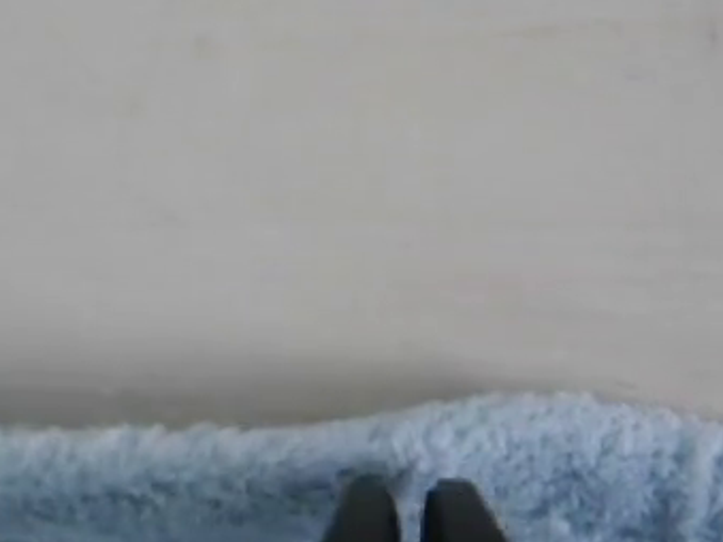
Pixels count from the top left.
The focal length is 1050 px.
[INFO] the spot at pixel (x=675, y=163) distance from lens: 136 mm
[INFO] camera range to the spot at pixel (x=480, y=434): 135 mm
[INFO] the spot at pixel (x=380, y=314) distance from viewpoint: 145 mm
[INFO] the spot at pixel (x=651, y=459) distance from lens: 133 mm
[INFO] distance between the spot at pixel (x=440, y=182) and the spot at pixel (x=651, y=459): 46 mm
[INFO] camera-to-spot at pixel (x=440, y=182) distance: 143 mm
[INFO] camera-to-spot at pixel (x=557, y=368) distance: 139 mm
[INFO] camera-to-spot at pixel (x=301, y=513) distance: 139 mm
